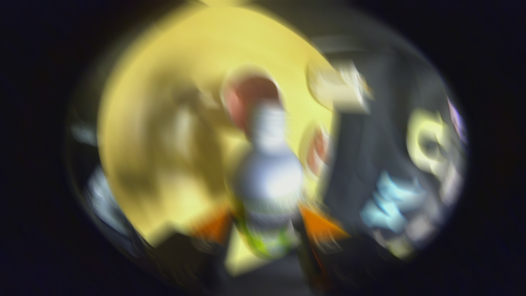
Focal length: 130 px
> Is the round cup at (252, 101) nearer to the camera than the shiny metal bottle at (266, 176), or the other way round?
The shiny metal bottle
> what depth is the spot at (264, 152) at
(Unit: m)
0.088 m
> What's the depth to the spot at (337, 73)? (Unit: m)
0.292 m
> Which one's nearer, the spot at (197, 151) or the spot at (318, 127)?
The spot at (197, 151)
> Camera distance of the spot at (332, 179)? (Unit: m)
0.681 m
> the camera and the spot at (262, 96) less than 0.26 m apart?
Yes
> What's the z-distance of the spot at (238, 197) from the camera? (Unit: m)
0.089 m
